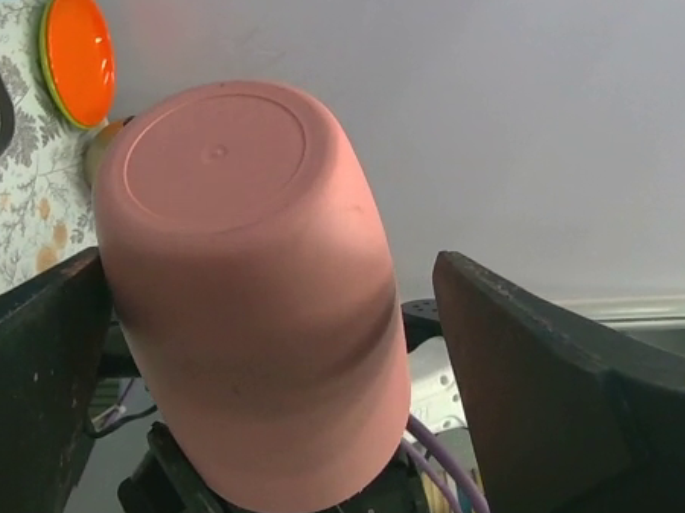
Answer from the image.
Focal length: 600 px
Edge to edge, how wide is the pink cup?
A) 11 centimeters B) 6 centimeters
B) 6 centimeters

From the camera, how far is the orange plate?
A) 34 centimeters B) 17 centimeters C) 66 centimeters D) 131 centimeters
C) 66 centimeters

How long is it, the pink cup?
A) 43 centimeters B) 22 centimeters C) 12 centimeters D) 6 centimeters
C) 12 centimeters

